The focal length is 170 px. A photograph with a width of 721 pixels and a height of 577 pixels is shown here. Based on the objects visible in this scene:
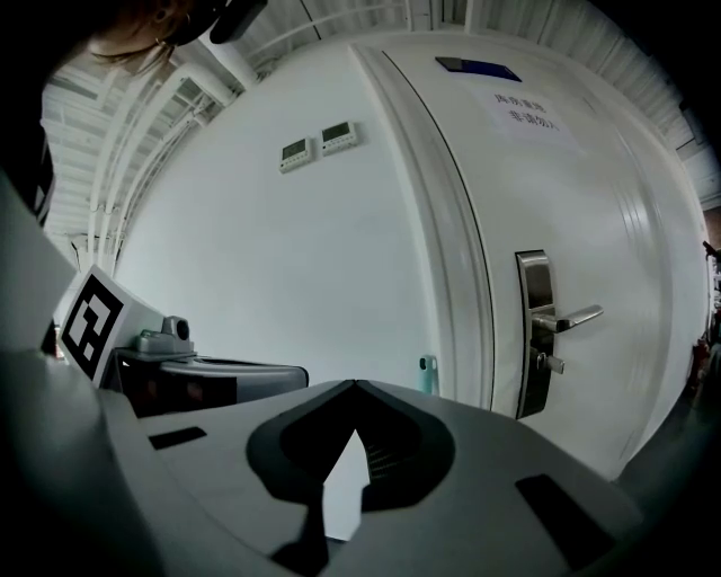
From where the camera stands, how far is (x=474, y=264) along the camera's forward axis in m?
0.261

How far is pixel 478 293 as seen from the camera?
25.9cm

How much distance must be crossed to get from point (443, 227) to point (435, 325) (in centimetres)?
16.4

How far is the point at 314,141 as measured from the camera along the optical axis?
34.2cm

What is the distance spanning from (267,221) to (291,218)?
0.071 metres

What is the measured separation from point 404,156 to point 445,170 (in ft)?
0.274

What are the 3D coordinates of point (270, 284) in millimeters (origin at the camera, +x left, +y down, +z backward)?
(202, -11, -360)

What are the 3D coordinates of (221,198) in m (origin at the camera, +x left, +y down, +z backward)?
(0.447, -0.292, -0.419)

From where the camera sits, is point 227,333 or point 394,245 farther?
point 227,333

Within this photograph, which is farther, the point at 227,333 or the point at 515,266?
the point at 227,333

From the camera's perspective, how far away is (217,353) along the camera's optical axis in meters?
0.412

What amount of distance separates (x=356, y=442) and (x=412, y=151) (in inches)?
24.16

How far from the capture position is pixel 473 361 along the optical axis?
0.831 feet

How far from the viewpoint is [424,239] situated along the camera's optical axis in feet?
0.854

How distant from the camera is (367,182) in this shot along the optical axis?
1.031 feet

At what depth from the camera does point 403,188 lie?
28.9cm

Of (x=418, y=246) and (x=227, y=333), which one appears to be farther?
(x=227, y=333)
